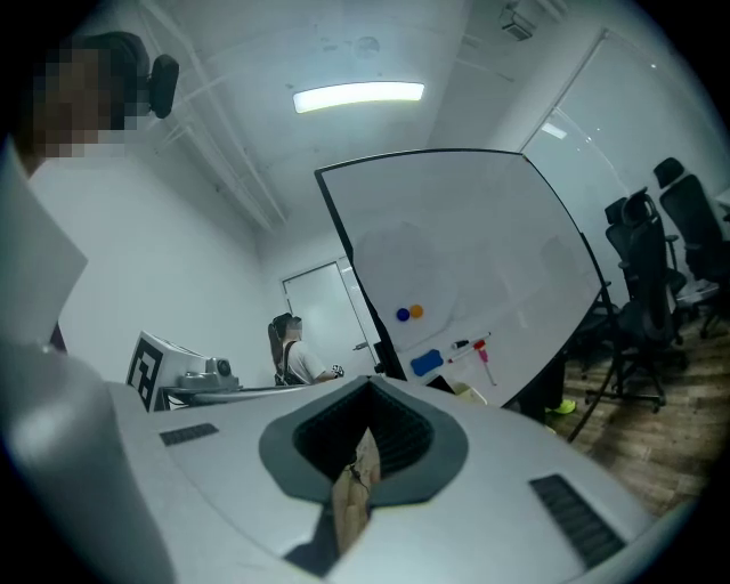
how much behind the spot at (380, 175) is the door near (324, 306)
204.5 centimeters.
The spot at (210, 272) and the door near (324, 306): distance?
155.9 centimeters.
What depth would a depth sensor at the camera report for the spot at (388, 326)?
38.8 centimeters.
How far apart are the spot at (380, 175) and the spot at (463, 260) in real space, point to point?
38.3 centimeters.
